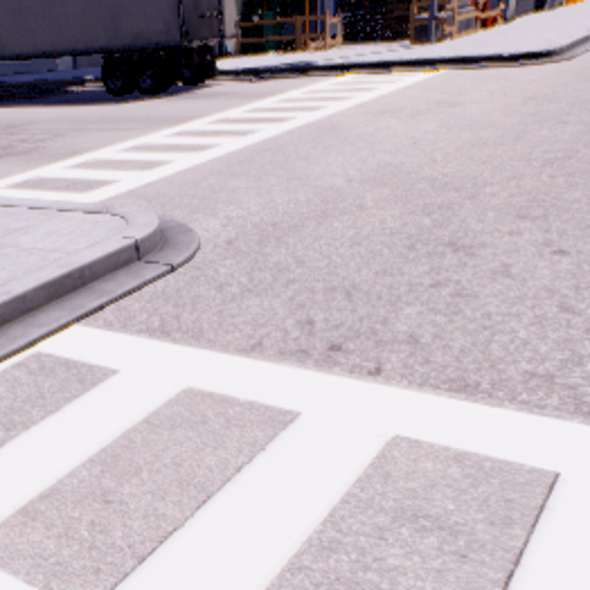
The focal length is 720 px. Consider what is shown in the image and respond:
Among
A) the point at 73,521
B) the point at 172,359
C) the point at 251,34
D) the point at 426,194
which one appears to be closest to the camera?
the point at 73,521

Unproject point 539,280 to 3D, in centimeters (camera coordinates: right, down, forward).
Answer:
(187, -4, 616)

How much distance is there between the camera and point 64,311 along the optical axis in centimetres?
580

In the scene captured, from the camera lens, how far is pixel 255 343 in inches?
206

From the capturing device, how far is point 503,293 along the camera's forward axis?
5921 mm

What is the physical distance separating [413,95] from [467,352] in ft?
43.0

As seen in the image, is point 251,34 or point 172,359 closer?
point 172,359

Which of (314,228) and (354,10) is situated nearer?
(314,228)

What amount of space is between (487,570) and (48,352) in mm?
3545

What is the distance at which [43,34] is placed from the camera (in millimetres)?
23714

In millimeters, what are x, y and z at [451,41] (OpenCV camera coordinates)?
(4869, -7938, 26953)

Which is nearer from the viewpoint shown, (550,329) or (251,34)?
(550,329)

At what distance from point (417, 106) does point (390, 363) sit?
1156 centimetres

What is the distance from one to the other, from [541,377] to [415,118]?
10.3m

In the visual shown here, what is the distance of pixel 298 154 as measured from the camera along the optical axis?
469 inches

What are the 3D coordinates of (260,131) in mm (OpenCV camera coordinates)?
(-748, -2885, 14310)

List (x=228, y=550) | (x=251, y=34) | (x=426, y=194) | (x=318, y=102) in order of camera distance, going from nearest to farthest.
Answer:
(x=228, y=550), (x=426, y=194), (x=318, y=102), (x=251, y=34)

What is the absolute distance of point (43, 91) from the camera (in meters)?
27.4

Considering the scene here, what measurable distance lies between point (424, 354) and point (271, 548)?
7.18 feet

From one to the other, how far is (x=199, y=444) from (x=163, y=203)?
5.97 metres

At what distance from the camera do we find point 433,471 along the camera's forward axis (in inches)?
144

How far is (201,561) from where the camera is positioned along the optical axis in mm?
3006

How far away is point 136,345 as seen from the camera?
17.3 feet
